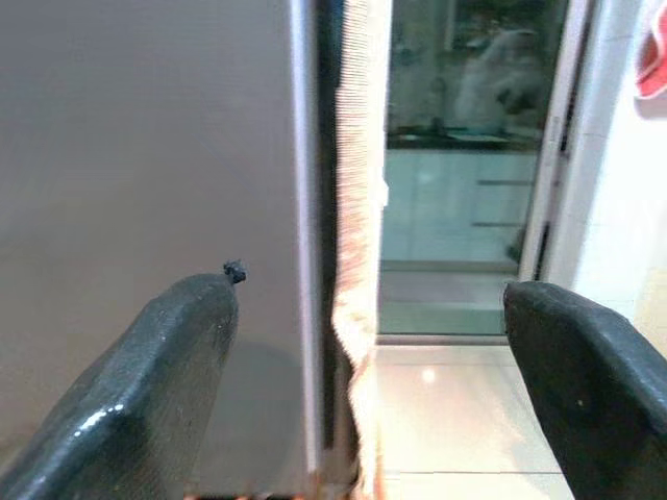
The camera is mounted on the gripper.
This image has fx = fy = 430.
Looking at this photo, what's the depth of point x=168, y=173?
a: 0.238 m b: 0.120 m
a
How far from the camera would you say point x=120, y=130 is?
a: 0.229 m b: 0.023 m c: 0.050 m d: 0.107 m
a
what is distance of point x=241, y=125 to the camera
a: 0.128 m b: 0.227 m
b
What distance is point x=172, y=323 from the camera at?
a: 0.070 m b: 0.150 m c: 0.322 m
a
Quick one: how much further out is point x=592, y=64 than point x=275, y=69?
a: 0.601 m b: 1.033 m c: 1.776 m d: 0.349 m
b
is point x=15, y=342 closer than 0.18 m to the camera
a: No b: Yes
a
How far are point x=15, y=342 and point x=168, y=173 from each other?
a: 0.423 m b: 0.266 m c: 0.167 m d: 0.105 m
c
